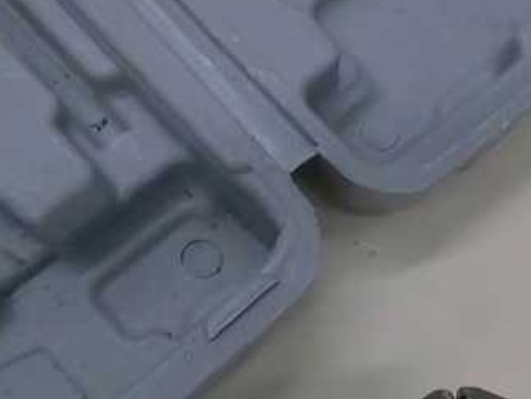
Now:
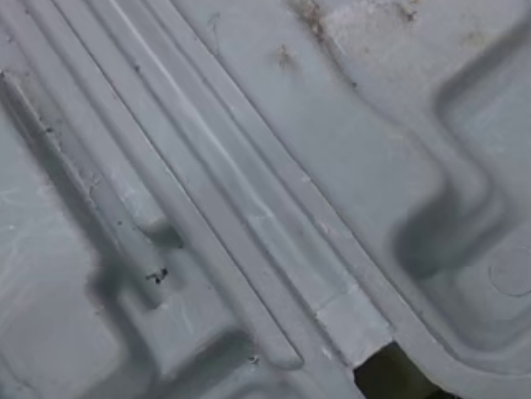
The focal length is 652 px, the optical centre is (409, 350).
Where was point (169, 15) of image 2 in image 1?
out of view
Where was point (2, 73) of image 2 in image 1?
out of view
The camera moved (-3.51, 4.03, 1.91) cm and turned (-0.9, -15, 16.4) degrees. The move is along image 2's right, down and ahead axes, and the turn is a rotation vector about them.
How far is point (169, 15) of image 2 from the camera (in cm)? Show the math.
In image 1: out of view, so can't triangulate
Depth by eye: about 10.7 cm
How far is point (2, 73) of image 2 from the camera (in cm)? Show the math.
In image 1: out of view, so can't triangulate
Depth by eye: about 12.0 cm
